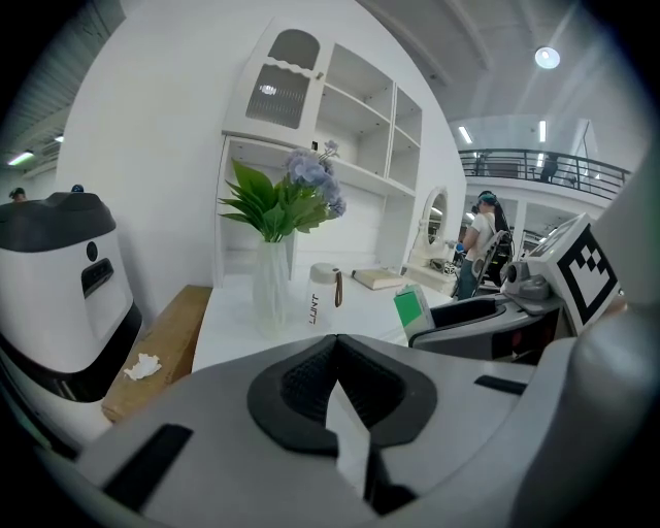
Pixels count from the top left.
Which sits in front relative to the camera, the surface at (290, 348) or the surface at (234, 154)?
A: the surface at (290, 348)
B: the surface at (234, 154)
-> A
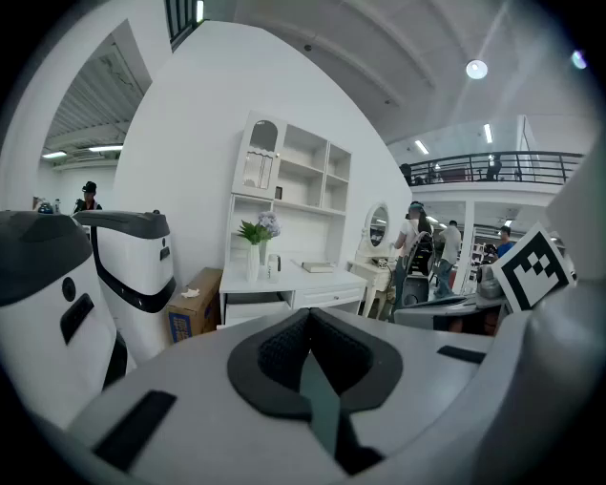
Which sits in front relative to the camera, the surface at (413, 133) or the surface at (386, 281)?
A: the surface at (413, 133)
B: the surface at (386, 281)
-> B
